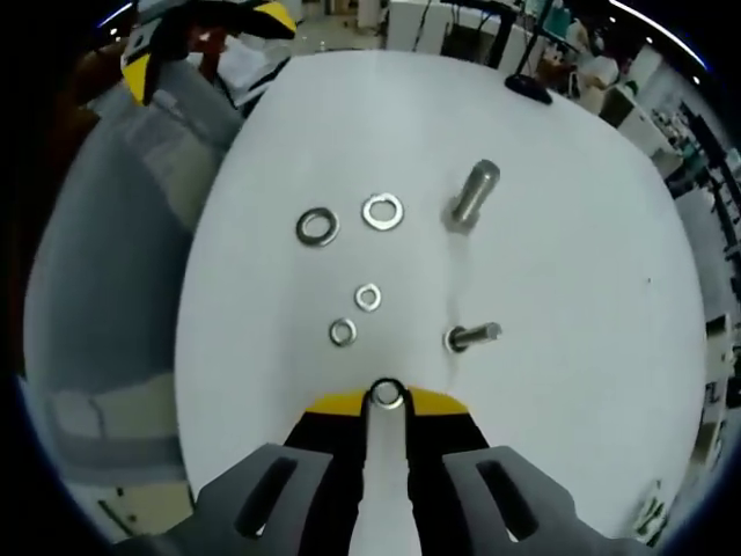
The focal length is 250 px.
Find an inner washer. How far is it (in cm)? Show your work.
Position in the image: (368, 307)
Opposite edges: (364, 285), (372, 311)
Size in the image = √((372 − 364)² + (311 − 285)²) = 27 px
True size ≈ 2.0 cm
Distance from the camera = focal length × true size ÷ size in the image = 250 × 2.0 ÷ 27 = 18.5 cm
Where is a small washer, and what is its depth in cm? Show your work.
Position in the image: (384, 197)
Opposite edges: (362, 211), (403, 211)
Size in the image = 403 − 362 = 41 px
True size ≈ 3.4 cm
Distance from the camera = focal length × true size ÷ size in the image = 250 × 3.4 ÷ 41 = 20.7 cm
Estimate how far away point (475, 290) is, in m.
0.181
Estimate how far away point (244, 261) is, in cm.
18.2
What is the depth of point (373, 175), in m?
0.211
